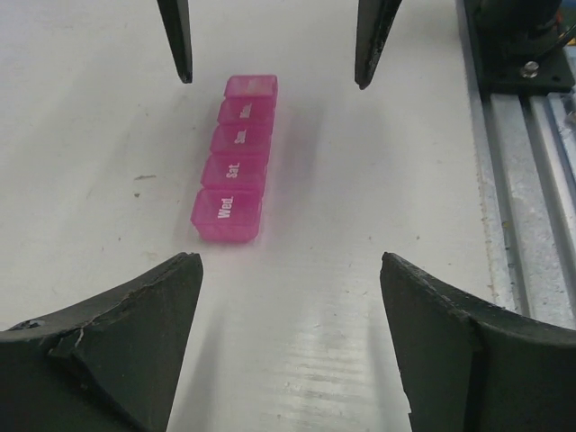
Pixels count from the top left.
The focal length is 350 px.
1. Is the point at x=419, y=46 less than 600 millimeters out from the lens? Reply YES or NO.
YES
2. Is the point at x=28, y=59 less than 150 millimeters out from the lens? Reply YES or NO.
NO
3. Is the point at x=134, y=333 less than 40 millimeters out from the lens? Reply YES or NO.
NO
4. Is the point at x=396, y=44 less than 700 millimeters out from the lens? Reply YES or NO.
YES
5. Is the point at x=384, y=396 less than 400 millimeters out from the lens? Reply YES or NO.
YES
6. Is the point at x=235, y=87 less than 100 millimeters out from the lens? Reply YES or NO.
NO
